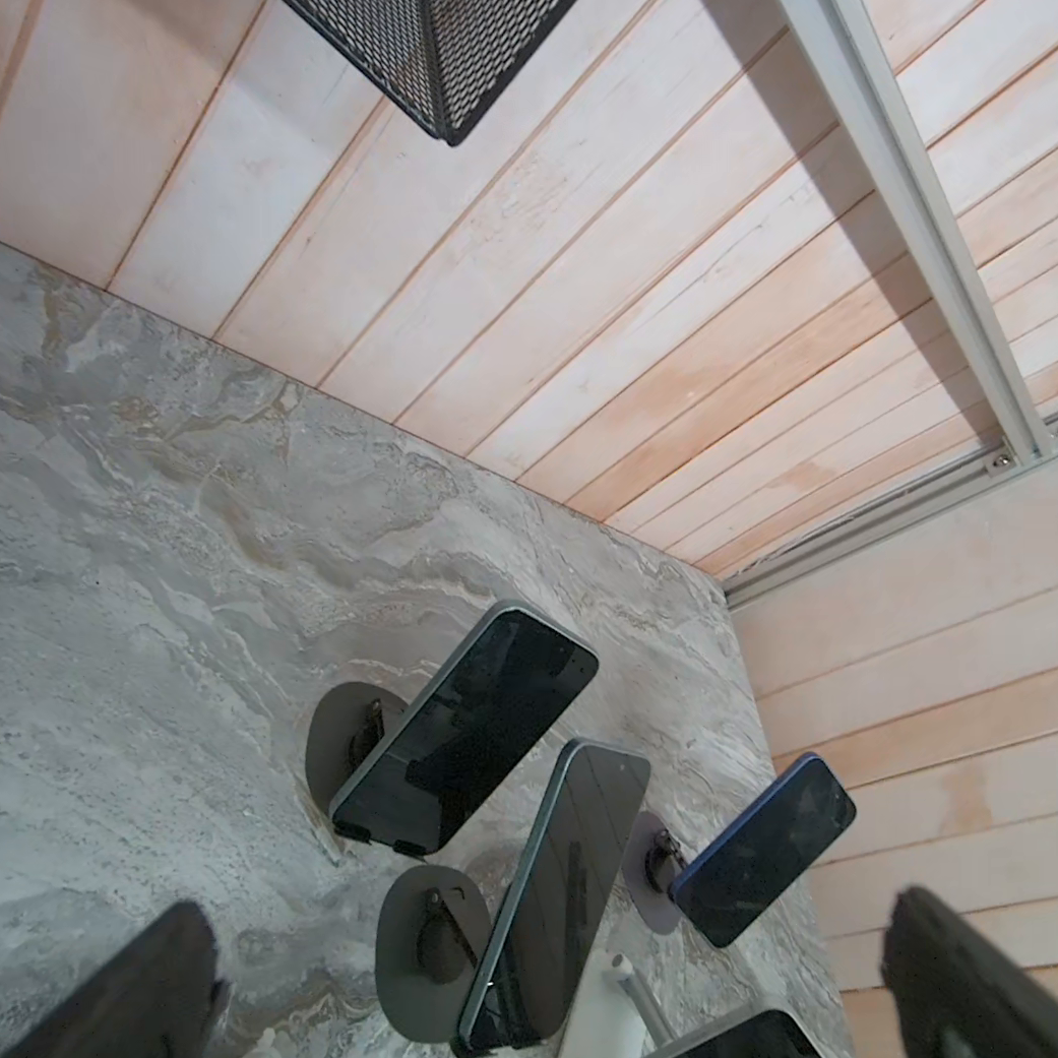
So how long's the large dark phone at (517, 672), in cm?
About 14.5cm
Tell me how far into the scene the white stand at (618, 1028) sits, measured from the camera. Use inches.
About 18.3in
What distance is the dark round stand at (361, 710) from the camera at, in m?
About 0.415m
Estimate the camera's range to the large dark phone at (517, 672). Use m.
About 0.333m
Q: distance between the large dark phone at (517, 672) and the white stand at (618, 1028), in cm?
About 28.8cm
